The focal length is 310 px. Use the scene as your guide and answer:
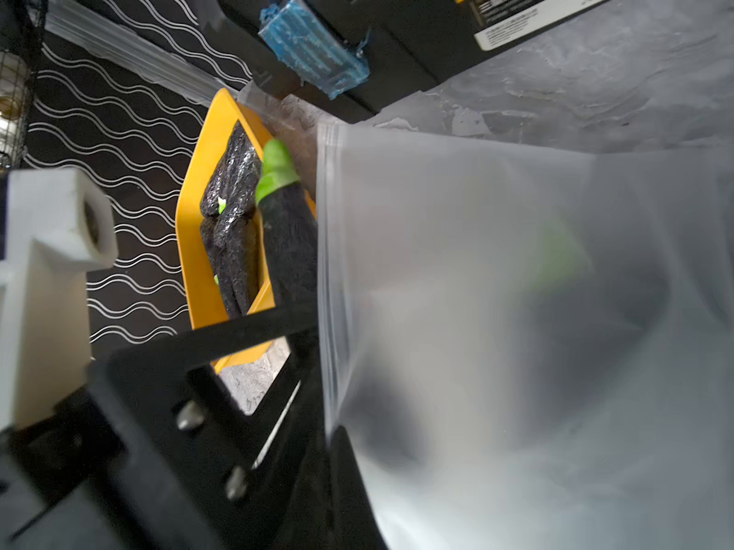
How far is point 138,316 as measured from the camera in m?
0.502

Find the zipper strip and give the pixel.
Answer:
(326, 248)

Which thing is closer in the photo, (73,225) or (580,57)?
(73,225)

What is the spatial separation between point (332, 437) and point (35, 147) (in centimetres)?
63.1

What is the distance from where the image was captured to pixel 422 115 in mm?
276

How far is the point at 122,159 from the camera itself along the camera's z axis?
0.493 meters

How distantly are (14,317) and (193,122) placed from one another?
644 millimetres

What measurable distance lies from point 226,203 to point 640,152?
1.582 ft

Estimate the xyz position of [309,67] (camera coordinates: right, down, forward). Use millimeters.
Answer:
(-44, -145, 225)

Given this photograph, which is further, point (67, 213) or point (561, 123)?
point (561, 123)

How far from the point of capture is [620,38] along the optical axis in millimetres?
193

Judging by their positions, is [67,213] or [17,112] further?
[17,112]

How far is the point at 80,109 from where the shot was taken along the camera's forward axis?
1.480 feet

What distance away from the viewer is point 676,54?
17.7cm

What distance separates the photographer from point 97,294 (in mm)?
461

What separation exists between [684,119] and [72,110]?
714 millimetres

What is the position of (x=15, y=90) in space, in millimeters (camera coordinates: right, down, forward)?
(-405, -199, 306)

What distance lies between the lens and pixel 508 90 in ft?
0.756
